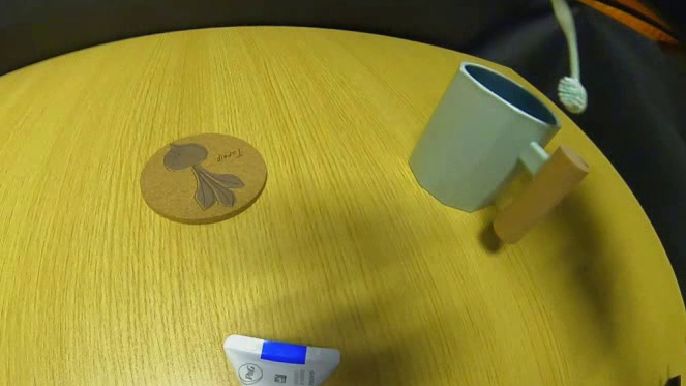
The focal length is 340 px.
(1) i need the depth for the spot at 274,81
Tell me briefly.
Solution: About 12.9 in from the camera.
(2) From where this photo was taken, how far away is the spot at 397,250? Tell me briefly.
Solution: Roughly 8.2 in from the viewpoint.
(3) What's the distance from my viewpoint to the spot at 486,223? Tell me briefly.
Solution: Around 9.9 in.
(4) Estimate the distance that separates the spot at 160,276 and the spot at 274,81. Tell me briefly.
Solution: They're about 10.0 in apart.
